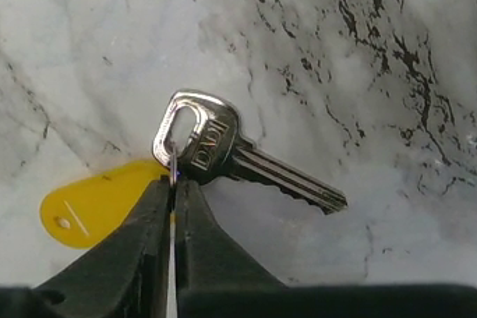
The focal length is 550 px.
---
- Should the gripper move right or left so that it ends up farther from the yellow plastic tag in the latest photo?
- right
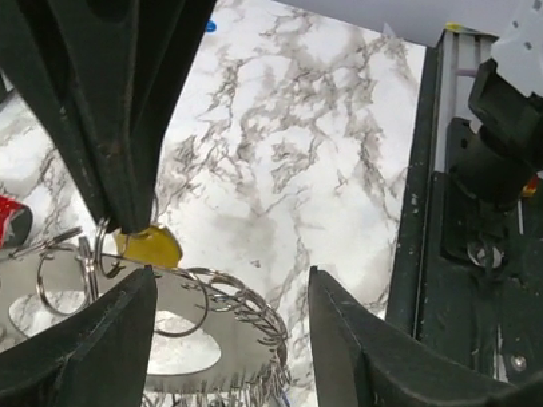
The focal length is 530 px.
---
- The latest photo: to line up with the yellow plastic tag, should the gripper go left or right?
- left
